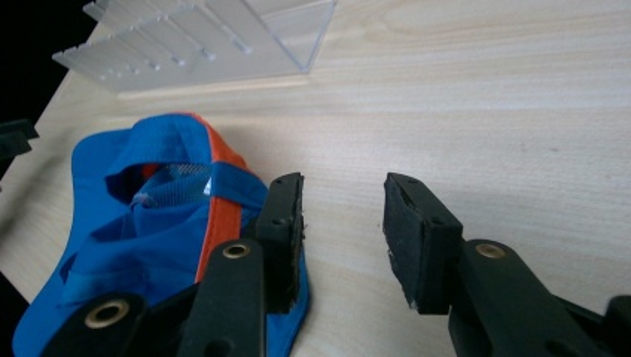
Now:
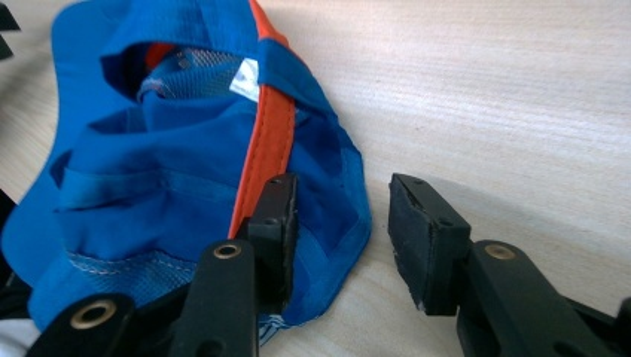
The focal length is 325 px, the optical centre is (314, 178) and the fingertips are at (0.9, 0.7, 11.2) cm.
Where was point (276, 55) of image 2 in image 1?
[224, 173]
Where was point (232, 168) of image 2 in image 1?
[193, 261]
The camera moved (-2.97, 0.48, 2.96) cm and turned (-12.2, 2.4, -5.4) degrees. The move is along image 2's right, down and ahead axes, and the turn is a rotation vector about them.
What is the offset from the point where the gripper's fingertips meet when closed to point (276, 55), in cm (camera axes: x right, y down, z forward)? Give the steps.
Same point in image 1: (224, 173)
Lens distortion: small
Without the rotation = (224, 173) rotated by (12.2, -2.4, 5.4) degrees = (210, 92)
Disparity in x = 210 - 276 = -66 px
Pixels from centre = 210 - 314 = -104 px
Depth = (focal length * move right - pixels from centre * move ahead) / disparity = (325 * (-2.97) - (-104) * 2.96) / (-66) = (-965.25 - (-307.84)) / (-66) = -657.41 / (-66) = 10.0 cm
Right of the camera = (x - centre x) * depth / focal length = (276 - 314) * 10.0 / 325 = -1.2 cm
Down from the camera = (y - centre y) * depth / focal length = (55 - 178) * 10.0 / 325 = -3.8 cm
From the fingertips = (right, down, depth) - fingertips = (-1.2, -3.8, 10.0) - (0.9, 0.7, 11.2) = (-2.1, -4.5, -1.2) cm
If I closed now, would that point be between the fingertips? no
